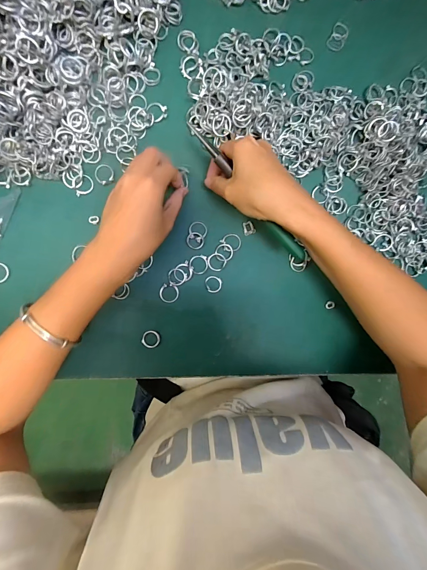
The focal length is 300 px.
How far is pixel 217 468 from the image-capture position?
21.9 centimetres

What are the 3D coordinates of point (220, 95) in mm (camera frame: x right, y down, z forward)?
(8, -214, 338)

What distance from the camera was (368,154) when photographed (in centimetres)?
36.6

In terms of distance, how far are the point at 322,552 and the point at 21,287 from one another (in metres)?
0.36

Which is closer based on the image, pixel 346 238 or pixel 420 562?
pixel 420 562

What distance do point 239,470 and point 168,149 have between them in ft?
1.08

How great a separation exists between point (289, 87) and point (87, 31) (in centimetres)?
23.2

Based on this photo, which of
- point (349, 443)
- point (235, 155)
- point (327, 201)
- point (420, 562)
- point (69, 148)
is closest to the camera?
point (420, 562)

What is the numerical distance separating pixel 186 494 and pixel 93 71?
42.1cm

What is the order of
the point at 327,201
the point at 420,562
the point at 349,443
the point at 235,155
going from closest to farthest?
1. the point at 420,562
2. the point at 349,443
3. the point at 235,155
4. the point at 327,201

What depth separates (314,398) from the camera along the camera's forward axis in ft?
1.30

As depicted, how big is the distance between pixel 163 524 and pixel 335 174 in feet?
1.26

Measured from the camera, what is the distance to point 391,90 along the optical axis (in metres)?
0.38

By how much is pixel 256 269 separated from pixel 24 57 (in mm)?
324

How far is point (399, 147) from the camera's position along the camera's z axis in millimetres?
352

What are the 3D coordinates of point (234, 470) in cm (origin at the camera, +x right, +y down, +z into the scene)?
(1.5, 13.6, 21.9)

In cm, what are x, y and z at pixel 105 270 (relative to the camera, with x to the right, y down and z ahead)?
(-10.0, -1.4, 27.6)

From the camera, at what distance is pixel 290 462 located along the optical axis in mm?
222

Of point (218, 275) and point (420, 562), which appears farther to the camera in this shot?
point (218, 275)

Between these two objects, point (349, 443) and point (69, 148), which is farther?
point (69, 148)

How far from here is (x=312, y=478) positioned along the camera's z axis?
213mm

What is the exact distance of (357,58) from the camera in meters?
0.37

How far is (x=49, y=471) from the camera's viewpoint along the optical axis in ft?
3.45
